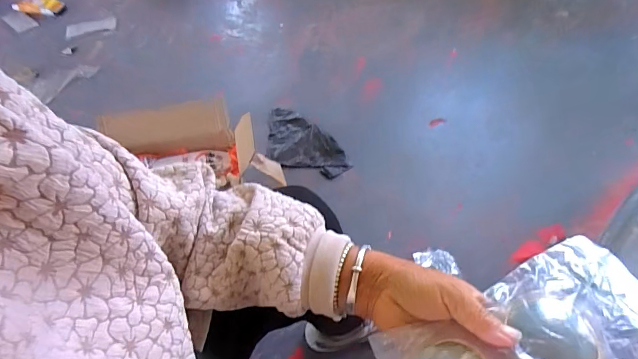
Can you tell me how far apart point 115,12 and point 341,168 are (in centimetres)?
108.9

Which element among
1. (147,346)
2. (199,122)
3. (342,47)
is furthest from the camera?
(342,47)

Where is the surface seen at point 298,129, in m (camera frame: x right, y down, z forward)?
(-0.057, -0.142, 1.098)

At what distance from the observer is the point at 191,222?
320 mm

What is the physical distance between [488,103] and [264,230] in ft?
3.509

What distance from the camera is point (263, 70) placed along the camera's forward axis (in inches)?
52.40

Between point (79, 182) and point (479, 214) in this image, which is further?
point (479, 214)

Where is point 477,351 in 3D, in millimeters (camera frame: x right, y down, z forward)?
(113, 123, 278)

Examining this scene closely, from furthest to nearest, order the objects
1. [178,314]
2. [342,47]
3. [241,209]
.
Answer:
[342,47] → [241,209] → [178,314]

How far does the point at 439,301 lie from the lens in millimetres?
291

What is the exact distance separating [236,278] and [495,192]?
820mm

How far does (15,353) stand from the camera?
16.6 cm

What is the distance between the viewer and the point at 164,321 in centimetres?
26.5

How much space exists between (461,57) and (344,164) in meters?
0.653

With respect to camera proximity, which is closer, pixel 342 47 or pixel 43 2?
pixel 342 47

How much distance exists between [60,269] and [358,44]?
1276 mm

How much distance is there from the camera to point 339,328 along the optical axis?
2.217 feet

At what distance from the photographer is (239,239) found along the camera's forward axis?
321 millimetres

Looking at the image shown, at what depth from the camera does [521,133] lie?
1098 mm

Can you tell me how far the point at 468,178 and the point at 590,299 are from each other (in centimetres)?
76.5

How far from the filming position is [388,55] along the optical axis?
1.315 m

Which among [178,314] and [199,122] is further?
[199,122]

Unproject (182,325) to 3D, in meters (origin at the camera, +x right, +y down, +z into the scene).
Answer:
(-0.098, 0.105, 0.279)
